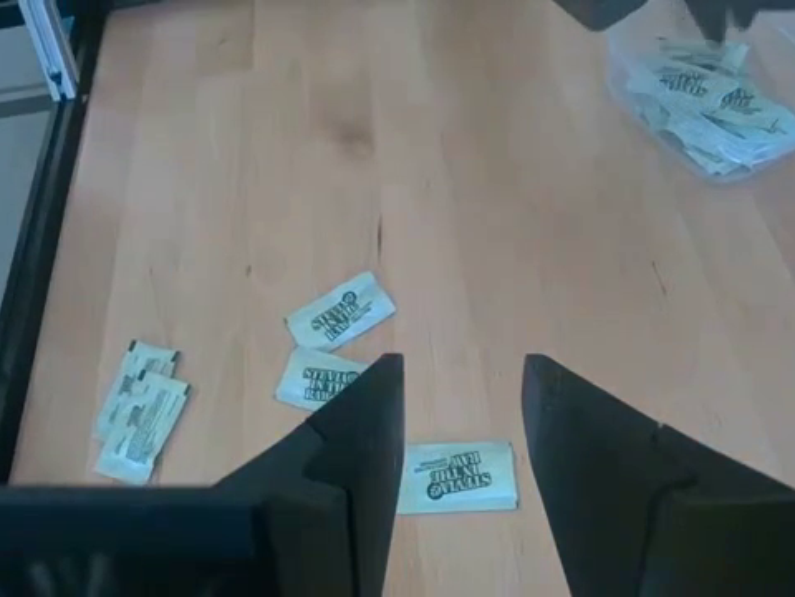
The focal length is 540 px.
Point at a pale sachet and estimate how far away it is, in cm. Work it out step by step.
Location: (457, 480)
Endpoints: (455, 443), (458, 511)
Apparent size = √((458 − 455)² + (511 − 443)²) = 68 px
Real size ≈ 3.4 cm
Distance from the camera = focal length × real size / apparent size = 540 × 3.4 / 68 = 27.0 cm
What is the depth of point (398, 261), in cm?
34.8
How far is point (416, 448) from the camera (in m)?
0.295
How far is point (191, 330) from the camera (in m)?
0.342
